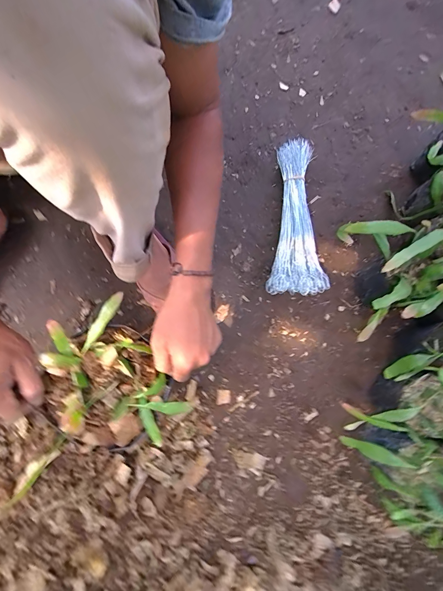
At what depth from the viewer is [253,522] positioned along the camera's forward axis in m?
0.499

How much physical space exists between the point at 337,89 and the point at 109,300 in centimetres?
65.2

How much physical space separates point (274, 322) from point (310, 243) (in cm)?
16.7

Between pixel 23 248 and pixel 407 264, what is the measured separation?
0.672 m

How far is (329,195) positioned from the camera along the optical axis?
1.928 ft

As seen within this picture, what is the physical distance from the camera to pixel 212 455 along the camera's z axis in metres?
0.507

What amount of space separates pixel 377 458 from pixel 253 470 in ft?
0.679

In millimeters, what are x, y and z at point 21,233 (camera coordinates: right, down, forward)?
(-373, -116, 533)

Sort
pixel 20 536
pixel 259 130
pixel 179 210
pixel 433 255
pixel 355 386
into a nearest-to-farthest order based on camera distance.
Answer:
pixel 179 210, pixel 20 536, pixel 433 255, pixel 355 386, pixel 259 130

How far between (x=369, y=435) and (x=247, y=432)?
217mm

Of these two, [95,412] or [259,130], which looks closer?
[95,412]

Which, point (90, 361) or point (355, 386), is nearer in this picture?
point (90, 361)

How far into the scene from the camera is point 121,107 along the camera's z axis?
0.469 ft

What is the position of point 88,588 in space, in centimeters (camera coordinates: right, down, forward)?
(-17.6, 38.8, 37.8)

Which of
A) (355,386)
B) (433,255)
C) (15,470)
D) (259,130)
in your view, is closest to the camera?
(15,470)

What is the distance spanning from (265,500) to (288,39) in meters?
0.938

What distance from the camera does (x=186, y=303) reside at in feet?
1.084

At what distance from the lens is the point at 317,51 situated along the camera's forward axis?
0.622 m

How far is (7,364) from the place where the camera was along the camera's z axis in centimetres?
32.3

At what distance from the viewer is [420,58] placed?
629 millimetres

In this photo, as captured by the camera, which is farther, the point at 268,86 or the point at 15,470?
the point at 268,86

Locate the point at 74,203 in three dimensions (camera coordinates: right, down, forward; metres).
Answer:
(-0.114, -0.071, 0.222)

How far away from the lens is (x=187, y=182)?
1.052 feet
